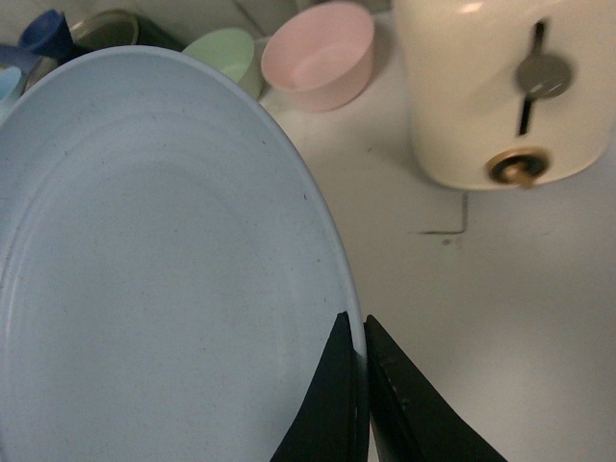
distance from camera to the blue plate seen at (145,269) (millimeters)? 147
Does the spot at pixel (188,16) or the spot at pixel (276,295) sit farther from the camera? spot at pixel (188,16)
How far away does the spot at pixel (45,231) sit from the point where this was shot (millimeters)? 179
